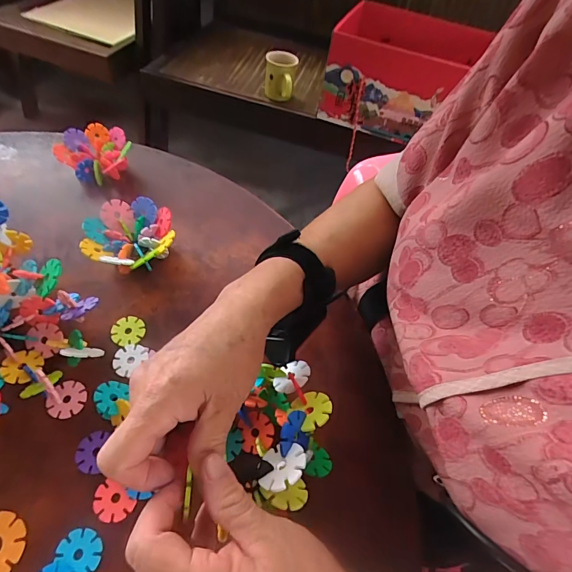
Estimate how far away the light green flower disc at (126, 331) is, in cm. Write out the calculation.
Edges: (110, 331), (146, 331)
Actual size ≈ 3.5 cm
Size in the image = 146 - 110 = 36 px
Focal length ≈ 370 px
Distance from the camera = focal length * actual size / size in the image = 370 * 3.5 / 36 = 36.0 cm
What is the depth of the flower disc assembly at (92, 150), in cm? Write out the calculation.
Edges: (52, 148), (130, 148)
Actual size ≈ 9.8 cm
Size in the image = 130 - 52 = 78 px
Distance from the camera = focal length * actual size / size in the image = 370 * 9.8 / 78 = 46.5 cm
